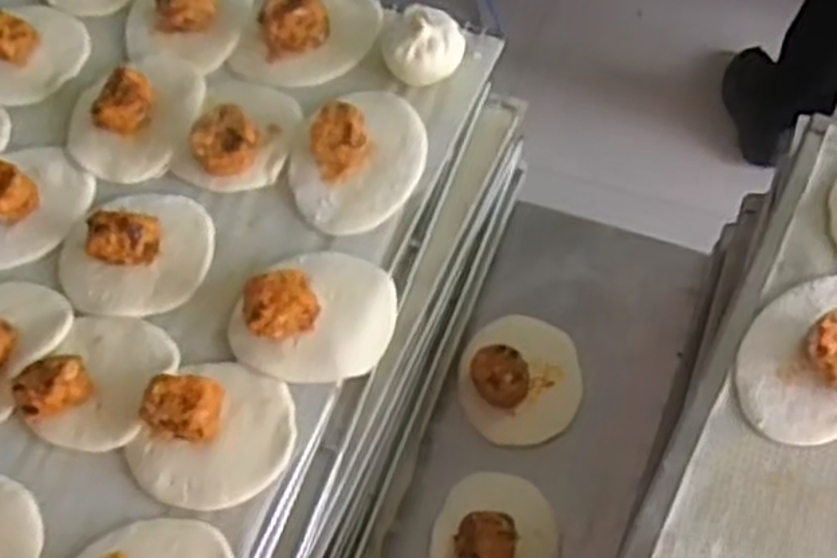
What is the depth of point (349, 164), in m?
0.599
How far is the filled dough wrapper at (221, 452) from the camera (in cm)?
54.3
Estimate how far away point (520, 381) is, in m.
0.646
